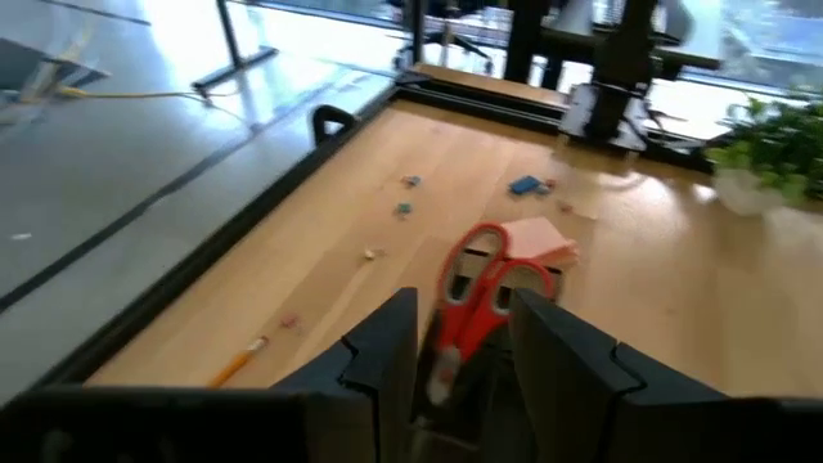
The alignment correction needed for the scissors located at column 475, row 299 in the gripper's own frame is 33 millimetres to the right and 91 millimetres down.
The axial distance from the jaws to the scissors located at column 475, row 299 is 174 millimetres.
